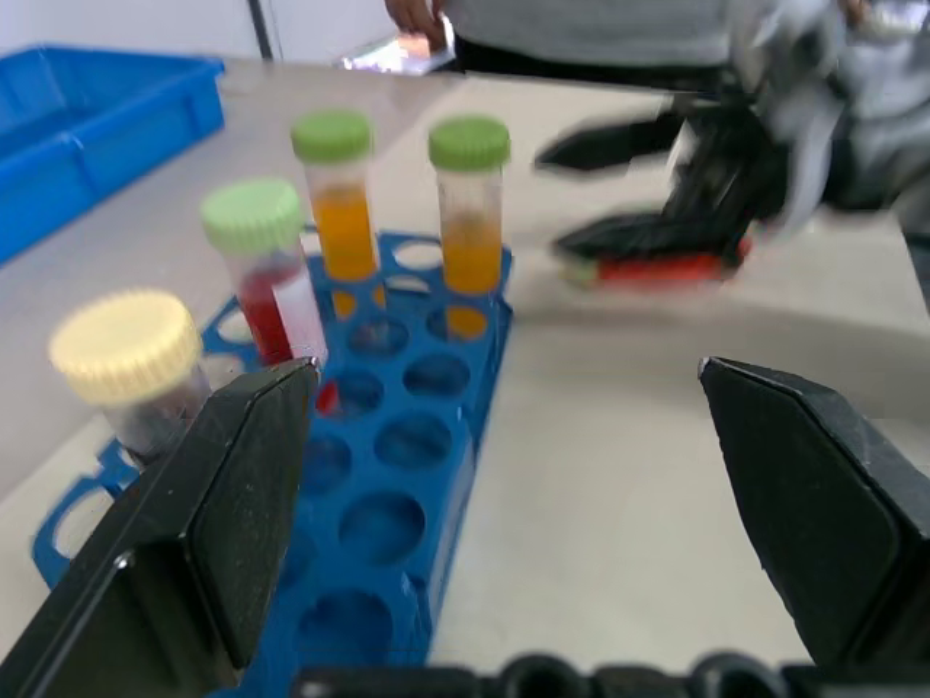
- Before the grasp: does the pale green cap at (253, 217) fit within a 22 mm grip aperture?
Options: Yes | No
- No
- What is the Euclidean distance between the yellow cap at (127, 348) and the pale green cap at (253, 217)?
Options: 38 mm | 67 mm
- 67 mm
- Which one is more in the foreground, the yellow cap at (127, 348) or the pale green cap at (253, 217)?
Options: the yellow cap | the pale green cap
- the yellow cap
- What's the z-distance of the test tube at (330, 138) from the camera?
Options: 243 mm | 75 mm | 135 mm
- 243 mm
